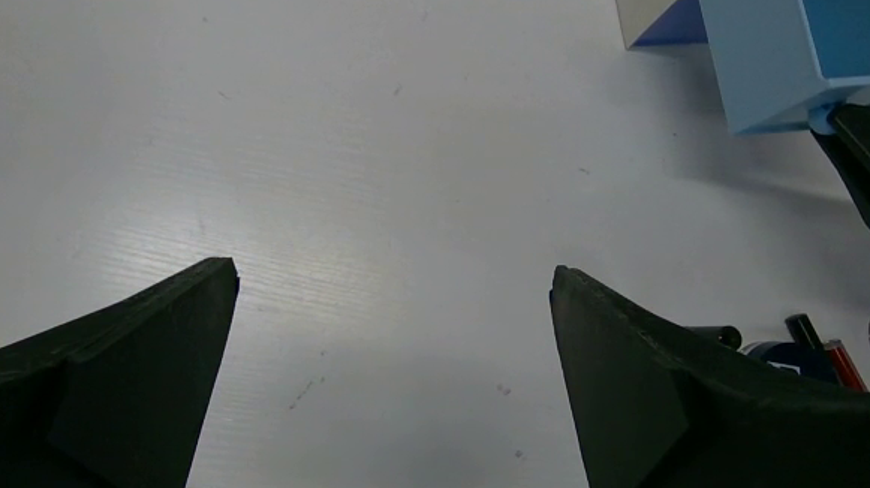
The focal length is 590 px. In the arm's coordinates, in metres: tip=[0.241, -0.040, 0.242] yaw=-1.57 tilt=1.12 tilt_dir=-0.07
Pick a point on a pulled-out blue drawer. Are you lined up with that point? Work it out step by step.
Pulled-out blue drawer: at (797, 3)
Going straight down, the gripper lands at: (352, 320)
Offset right in the image ~ 0.209 m
Offset up in the image ~ 0.149 m
Image right, in the arm's axes = (cos(yaw), sin(yaw)) = (cos(-1.57), sin(-1.57)) = (0.001, -1.000)
Image up, in the arm's axes = (-sin(yaw), cos(yaw)) = (1.000, 0.001)
Move = offset right * image right + offset up * image up = 0.209 * (0.001, -1.000) + 0.149 * (1.000, 0.001) = (0.149, -0.209) m
Target = tip + move = (0.241, -0.040) + (0.149, -0.209) = (0.390, -0.249) m
Length of the move = sqrt(0.149**2 + (-0.209)**2) = 0.257 m
Lined up (within 0.02 m)? 0.257 >= 0.02, so no
